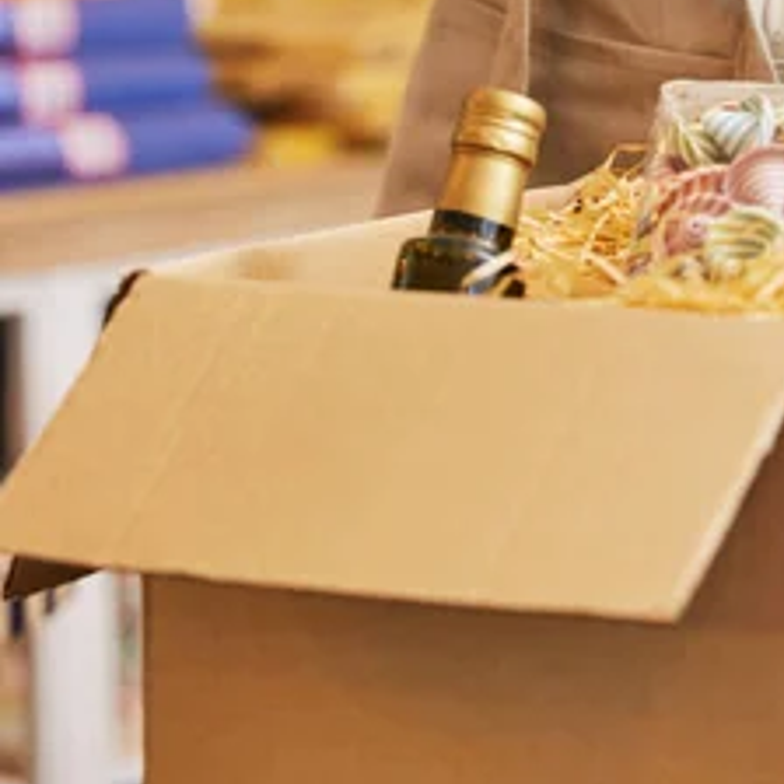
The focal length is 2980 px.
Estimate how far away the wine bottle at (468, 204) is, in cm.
89.0
